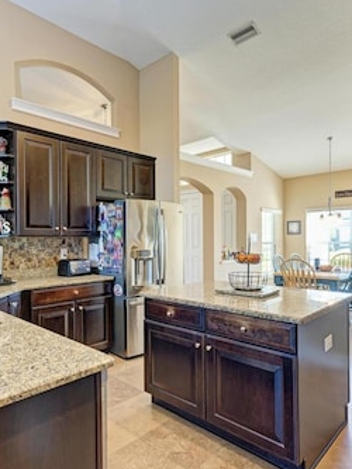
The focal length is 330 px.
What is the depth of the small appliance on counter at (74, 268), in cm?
367.2
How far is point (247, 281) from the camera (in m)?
2.445
